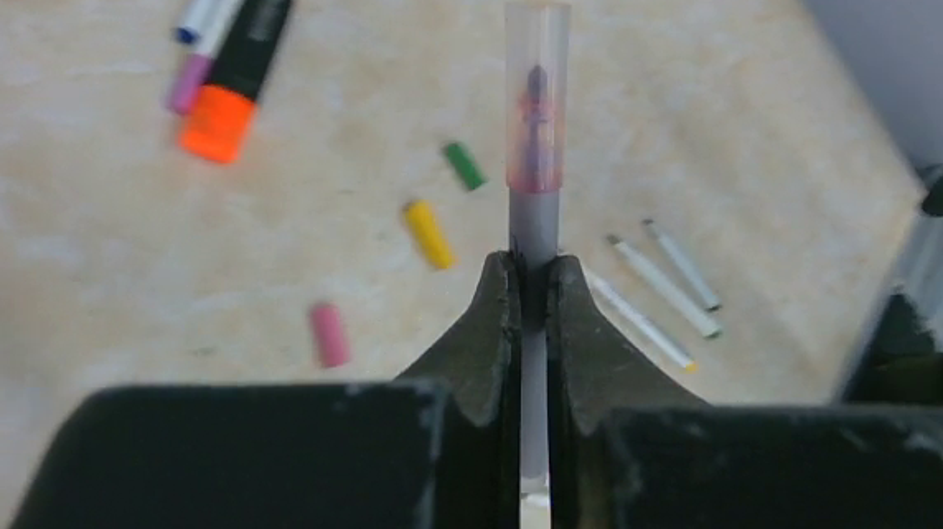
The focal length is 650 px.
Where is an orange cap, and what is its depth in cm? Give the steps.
Pixel: (221, 114)
Edge pixels: (203, 157), (229, 91)
Size in the image = sqrt((229 - 203)^2 + (157 - 91)^2) = 71 px
Real size ≈ 3.5 cm
Distance from the camera = focal length * real size / size in the image = 650 * 3.5 / 71 = 32.0 cm
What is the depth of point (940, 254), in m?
0.676
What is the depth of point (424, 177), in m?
0.384
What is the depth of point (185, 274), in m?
0.303
